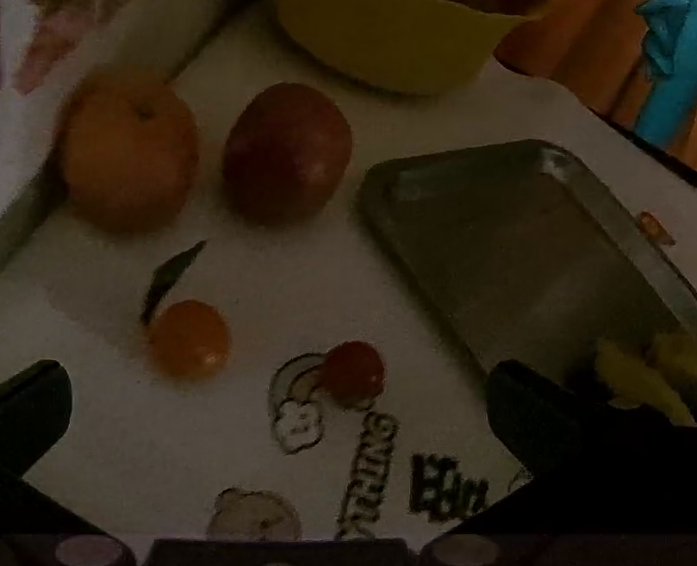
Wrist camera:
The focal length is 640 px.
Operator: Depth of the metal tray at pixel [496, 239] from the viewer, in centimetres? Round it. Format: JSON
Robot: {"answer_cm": 38}
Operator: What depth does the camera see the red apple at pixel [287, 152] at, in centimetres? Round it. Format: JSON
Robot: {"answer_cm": 27}
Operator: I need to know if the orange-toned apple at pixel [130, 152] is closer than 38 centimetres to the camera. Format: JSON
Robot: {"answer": true}
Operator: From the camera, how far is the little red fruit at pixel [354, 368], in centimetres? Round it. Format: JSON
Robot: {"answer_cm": 26}
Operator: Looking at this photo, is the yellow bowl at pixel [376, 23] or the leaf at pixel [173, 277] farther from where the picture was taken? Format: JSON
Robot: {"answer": "yellow bowl"}
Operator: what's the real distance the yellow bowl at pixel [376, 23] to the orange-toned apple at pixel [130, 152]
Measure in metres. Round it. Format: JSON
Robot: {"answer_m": 0.19}
